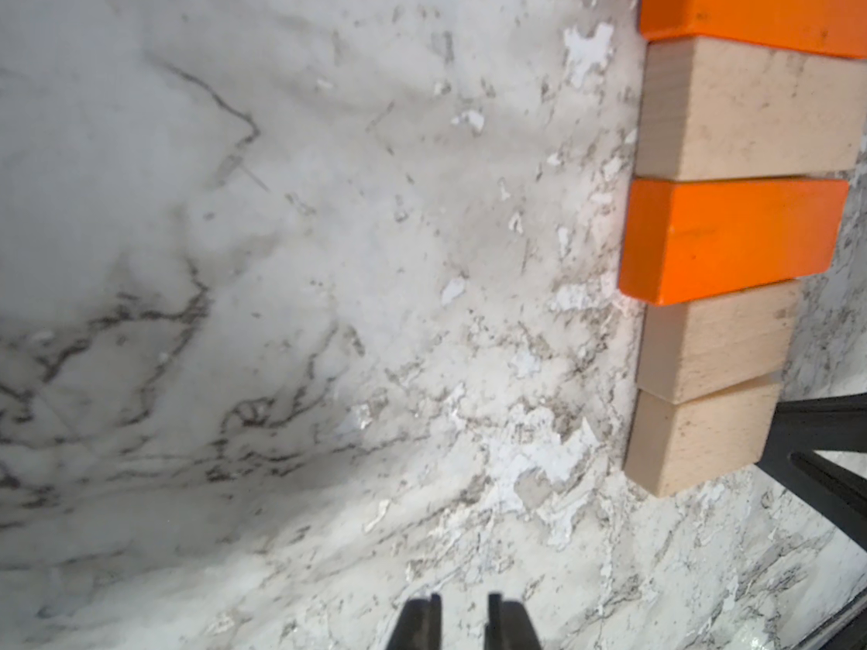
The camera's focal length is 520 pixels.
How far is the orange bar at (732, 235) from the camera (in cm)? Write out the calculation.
Actual size ~ 2.9 cm
Opposite edges: (732, 180), (732, 290)
Size in the image = 290 - 180 = 110 px
Distance from the camera = focal length * actual size / size in the image = 520 * 2.9 / 110 = 13.7 cm
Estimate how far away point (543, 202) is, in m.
0.122
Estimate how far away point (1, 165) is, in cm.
7.0
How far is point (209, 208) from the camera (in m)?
0.085
